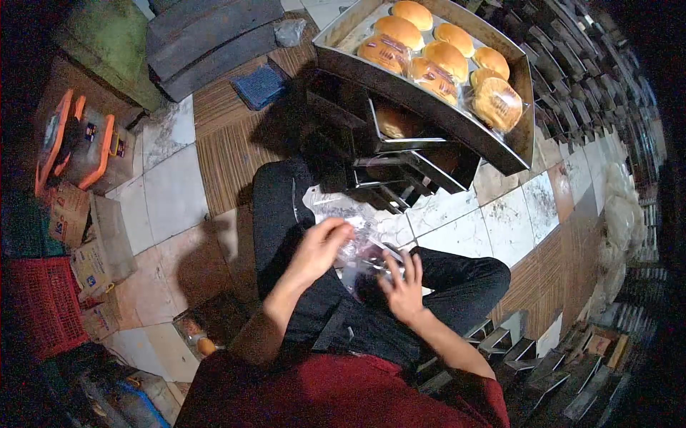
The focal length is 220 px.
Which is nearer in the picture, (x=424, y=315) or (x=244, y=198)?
(x=424, y=315)

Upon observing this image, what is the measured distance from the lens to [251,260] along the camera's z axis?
0.80 metres

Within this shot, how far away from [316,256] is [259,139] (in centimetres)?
74.1

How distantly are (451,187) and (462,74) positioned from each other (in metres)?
0.26

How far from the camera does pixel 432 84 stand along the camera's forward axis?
28.3cm

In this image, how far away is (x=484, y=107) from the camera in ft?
1.03

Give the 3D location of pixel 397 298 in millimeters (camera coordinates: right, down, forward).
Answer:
(111, 158, 383)

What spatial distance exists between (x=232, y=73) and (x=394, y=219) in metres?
1.10

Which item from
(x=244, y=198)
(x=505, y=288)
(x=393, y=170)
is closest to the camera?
(x=505, y=288)

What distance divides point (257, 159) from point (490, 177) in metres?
1.12

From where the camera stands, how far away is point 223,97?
871mm

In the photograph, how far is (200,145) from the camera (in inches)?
33.38

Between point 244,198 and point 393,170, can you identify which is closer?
point 393,170

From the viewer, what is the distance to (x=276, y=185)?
0.86 metres

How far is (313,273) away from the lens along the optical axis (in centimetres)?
30.2

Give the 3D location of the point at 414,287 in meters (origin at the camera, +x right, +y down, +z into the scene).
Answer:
(0.146, 0.140, 0.386)

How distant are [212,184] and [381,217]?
2.431ft

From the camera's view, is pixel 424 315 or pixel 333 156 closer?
pixel 424 315

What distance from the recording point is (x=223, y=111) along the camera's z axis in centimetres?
86.6

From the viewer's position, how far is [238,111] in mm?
869

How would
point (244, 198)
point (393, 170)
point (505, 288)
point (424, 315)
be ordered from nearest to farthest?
1. point (424, 315)
2. point (505, 288)
3. point (393, 170)
4. point (244, 198)

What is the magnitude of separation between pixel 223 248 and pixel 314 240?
2.237 feet

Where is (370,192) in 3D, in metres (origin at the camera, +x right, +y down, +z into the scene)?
(0.127, -0.088, 0.869)
